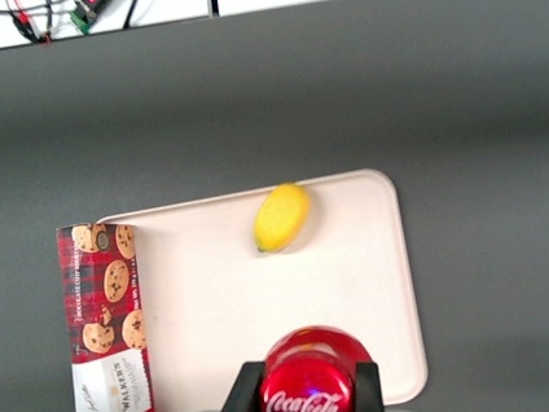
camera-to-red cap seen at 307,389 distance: 0.13 m
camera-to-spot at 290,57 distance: 0.61 m
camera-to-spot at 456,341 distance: 0.54 m
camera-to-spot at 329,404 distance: 0.13 m
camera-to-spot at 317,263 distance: 0.58 m
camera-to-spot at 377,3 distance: 0.59 m
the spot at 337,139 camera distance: 0.59 m
